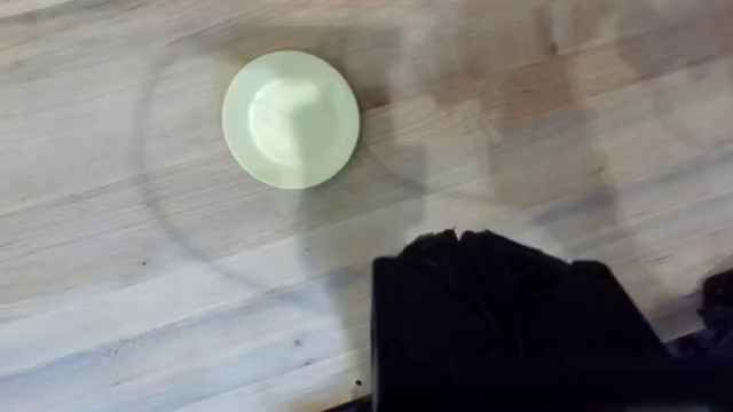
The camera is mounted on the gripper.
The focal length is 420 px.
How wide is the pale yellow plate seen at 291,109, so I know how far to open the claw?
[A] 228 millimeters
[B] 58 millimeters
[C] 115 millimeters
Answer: C
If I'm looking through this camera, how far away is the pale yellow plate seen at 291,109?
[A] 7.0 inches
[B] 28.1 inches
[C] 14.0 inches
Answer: C
